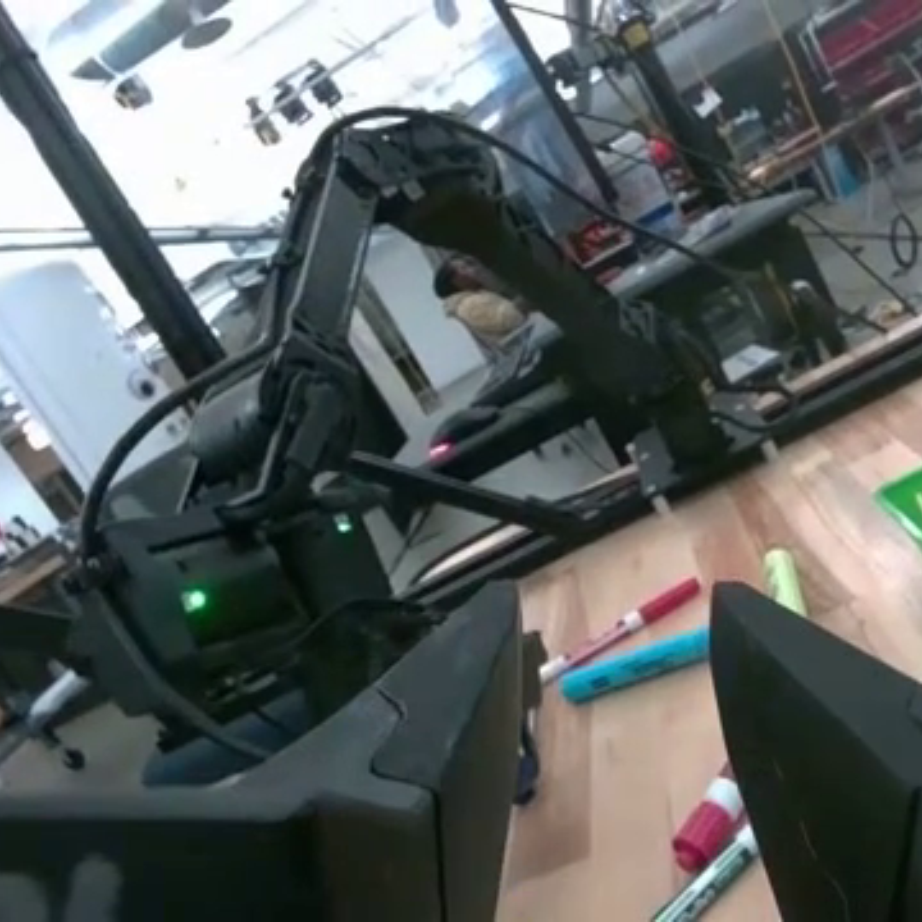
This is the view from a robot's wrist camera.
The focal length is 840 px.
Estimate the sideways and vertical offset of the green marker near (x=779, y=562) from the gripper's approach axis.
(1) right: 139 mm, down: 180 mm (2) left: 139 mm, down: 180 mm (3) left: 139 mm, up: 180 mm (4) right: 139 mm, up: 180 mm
1
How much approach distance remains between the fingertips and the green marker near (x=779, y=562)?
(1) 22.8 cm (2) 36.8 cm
2
